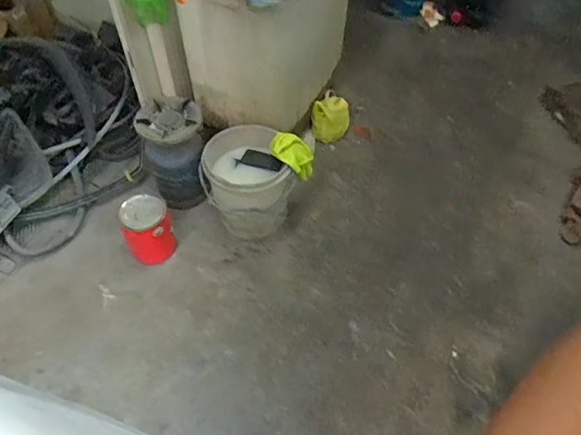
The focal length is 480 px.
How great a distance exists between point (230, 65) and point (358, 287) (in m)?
0.85

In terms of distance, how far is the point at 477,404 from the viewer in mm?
1330

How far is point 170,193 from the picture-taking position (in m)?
1.67

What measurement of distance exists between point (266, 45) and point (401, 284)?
2.930 ft

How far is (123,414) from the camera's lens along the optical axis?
130.2cm

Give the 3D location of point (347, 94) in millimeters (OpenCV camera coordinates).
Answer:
(243, -528, 2046)

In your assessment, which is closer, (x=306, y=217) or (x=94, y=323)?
(x=94, y=323)

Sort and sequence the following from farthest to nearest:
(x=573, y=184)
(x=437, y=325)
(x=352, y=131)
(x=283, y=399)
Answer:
(x=352, y=131) → (x=573, y=184) → (x=437, y=325) → (x=283, y=399)

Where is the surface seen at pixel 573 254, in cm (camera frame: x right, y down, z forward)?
(91.1, 11.9, 153.5)

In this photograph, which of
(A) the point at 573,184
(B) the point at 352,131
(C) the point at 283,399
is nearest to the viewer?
(C) the point at 283,399

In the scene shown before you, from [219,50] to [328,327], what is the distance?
94.7 cm

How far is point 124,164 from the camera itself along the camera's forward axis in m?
1.78

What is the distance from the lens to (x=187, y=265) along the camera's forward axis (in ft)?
5.36

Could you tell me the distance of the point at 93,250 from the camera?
1.65 meters

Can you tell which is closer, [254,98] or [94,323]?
[94,323]

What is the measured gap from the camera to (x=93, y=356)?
1438mm

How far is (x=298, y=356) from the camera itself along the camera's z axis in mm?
1442

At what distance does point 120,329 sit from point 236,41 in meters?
0.97

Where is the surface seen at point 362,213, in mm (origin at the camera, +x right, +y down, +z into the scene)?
(273, -14, 1797)

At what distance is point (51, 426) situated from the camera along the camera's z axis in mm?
537

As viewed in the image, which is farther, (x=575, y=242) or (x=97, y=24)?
(x=97, y=24)

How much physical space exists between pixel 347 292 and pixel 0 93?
1608 mm

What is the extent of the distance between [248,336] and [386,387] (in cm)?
43.5
